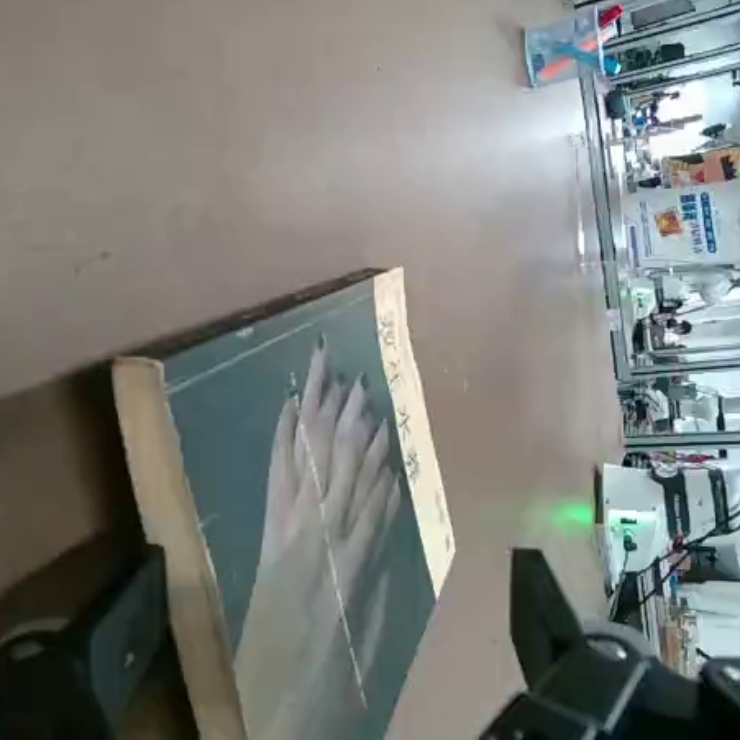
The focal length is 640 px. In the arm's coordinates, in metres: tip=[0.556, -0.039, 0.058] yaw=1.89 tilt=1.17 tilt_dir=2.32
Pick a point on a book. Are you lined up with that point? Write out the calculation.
Book: at (278, 435)
Where the gripper would land if lowered straight down: (259, 559)
Offset right in the picture ≈ 0.010 m
Offset up in the picture ≈ 0.034 m
Picture right, in the arm's axes = (cos(yaw), sin(yaw)) = (cos(1.89), sin(1.89)) = (-0.314, 0.949)
Picture up, in the arm's axes = (-sin(yaw), cos(yaw)) = (-0.949, -0.314)
Move = offset right × picture right + offset up × picture up = 0.010 × (-0.314, 0.949) + 0.034 × (-0.949, -0.314) = (-0.035, -0.001) m
Target = tip + move = (0.556, -0.039) + (-0.035, -0.001) = (0.521, -0.040) m
Length of the move = √((-0.035)² + (-0.001)²) = 0.035 m
Lined up (within 0.02 m)? 0.035 ≥ 0.02, so no
